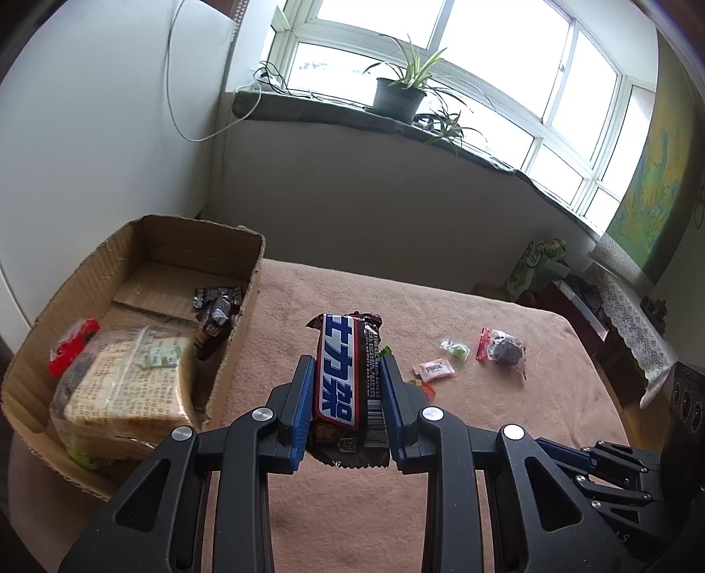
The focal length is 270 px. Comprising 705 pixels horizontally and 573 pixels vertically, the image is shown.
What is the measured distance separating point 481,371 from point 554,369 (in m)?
0.172

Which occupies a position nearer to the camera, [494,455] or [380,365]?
[494,455]

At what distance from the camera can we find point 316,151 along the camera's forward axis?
621 millimetres

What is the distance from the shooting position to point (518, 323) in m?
0.383

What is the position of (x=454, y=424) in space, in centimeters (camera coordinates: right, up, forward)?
(3.2, -4.0, 7.1)

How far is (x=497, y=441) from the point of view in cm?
6.5

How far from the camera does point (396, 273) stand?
0.898 m

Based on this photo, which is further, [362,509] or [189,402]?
[362,509]

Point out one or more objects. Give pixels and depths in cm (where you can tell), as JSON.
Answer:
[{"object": "cardboard box", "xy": [240, 326]}, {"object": "wrapped bread pack", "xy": [128, 397], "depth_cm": 9.5}, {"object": "red packet", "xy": [73, 346]}]

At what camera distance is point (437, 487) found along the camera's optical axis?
49 millimetres

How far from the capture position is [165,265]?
26.8 centimetres

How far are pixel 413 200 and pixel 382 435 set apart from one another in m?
0.727

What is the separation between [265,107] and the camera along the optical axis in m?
0.531

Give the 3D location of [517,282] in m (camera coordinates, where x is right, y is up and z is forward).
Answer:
(0.671, 0.041, 0.919)

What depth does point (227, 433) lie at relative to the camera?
0.068 meters

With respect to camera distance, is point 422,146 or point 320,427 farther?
point 422,146

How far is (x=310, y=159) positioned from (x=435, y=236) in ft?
1.464

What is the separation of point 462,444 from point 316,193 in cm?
71.4
